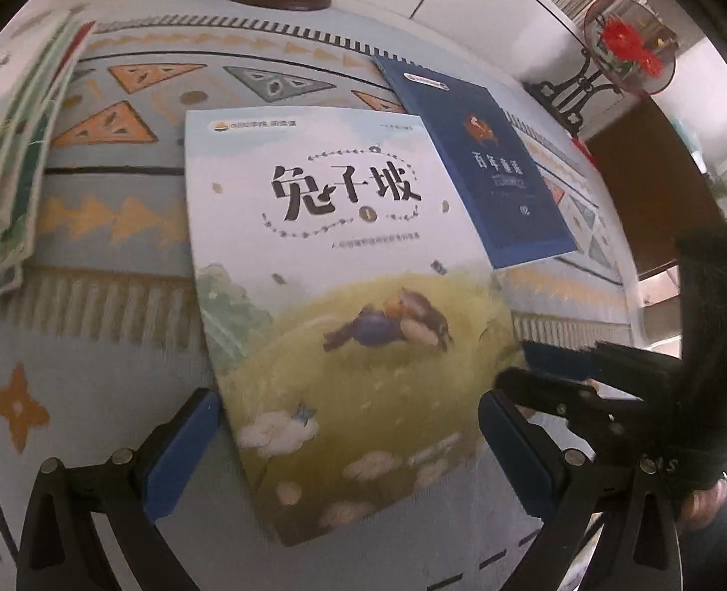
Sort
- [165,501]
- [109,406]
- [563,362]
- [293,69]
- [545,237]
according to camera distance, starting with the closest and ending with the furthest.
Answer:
[165,501] < [109,406] < [563,362] < [293,69] < [545,237]

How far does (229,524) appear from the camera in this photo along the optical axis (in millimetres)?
89

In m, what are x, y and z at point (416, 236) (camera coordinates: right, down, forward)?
(0.029, -0.032, 0.166)

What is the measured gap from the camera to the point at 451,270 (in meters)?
0.170

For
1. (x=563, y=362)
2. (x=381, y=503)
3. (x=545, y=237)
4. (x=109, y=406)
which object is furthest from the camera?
(x=545, y=237)

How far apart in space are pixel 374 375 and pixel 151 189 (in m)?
0.137

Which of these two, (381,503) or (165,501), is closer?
(165,501)

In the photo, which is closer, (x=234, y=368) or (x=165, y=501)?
(x=165, y=501)

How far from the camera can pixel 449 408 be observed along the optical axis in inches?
5.58

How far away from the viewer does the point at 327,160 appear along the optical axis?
0.515 ft

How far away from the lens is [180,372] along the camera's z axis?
102 mm

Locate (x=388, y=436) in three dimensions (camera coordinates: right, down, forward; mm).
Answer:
(12, 62, 126)

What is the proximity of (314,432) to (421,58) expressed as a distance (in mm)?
374

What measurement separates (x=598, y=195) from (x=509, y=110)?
0.794 ft

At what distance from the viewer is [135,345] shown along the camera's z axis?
96 millimetres

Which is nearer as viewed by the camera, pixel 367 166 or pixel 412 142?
pixel 367 166

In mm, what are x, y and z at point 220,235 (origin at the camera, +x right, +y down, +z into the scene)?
(-62, -27, 121)

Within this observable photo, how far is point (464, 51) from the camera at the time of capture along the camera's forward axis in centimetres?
36.0

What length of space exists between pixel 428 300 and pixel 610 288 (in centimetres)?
32.1

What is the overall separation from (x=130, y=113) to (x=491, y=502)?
1.044 ft

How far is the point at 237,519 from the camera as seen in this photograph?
0.300 ft

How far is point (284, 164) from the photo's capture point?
0.145m

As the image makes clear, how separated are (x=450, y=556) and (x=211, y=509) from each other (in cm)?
13.0
